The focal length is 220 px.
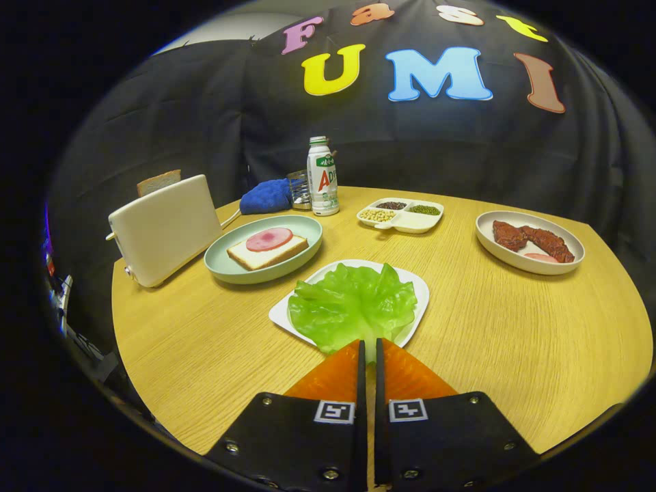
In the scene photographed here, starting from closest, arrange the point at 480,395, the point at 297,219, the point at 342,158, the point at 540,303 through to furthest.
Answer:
the point at 480,395 < the point at 540,303 < the point at 297,219 < the point at 342,158

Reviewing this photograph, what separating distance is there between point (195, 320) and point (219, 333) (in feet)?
0.190

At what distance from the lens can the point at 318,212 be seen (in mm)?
519

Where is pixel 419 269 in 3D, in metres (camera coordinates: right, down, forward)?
(0.118, 0.035, 0.271)

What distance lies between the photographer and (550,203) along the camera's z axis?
1.354 feet

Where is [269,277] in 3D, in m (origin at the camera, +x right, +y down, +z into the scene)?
(-0.077, 0.045, 0.283)

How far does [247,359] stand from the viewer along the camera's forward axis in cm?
18.0

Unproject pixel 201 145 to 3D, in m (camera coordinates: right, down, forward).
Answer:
(-0.697, -0.597, 0.922)

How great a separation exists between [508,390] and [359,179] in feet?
2.930

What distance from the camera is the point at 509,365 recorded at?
0.114m

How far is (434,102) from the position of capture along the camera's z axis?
0.581 metres

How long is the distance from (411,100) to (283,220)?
704 millimetres

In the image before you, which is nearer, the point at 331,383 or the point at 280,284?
the point at 331,383

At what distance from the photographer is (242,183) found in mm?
1157

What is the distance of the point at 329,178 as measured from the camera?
1.582ft

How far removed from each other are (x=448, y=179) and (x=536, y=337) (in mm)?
659

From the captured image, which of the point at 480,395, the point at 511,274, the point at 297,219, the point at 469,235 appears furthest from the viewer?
the point at 297,219

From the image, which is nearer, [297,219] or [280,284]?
[280,284]

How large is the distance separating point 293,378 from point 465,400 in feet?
0.479

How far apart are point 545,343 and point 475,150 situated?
692mm

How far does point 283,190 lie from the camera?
0.610 m

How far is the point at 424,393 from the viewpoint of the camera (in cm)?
6.7

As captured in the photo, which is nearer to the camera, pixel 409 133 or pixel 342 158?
pixel 409 133
